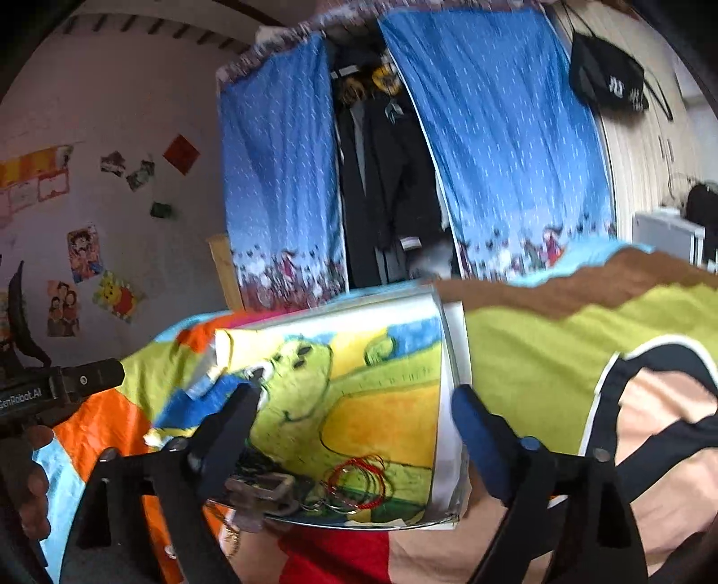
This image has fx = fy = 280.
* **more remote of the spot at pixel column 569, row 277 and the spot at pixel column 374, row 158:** The spot at pixel column 374, row 158
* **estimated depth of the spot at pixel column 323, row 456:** 9.0 inches
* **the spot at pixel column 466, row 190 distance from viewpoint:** 31.5 inches
